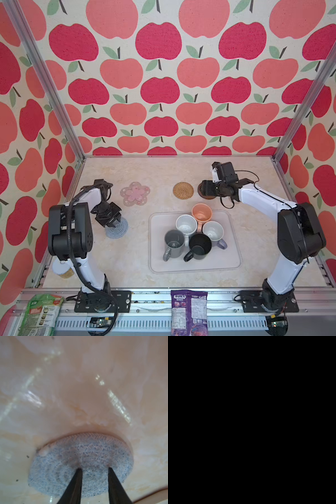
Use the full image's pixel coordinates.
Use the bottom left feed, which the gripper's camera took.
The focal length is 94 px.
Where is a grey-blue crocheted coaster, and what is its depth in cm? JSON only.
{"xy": [86, 449], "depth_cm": 8.1}
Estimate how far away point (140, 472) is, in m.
0.126
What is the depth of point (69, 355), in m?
0.048
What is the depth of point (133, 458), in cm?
10.5
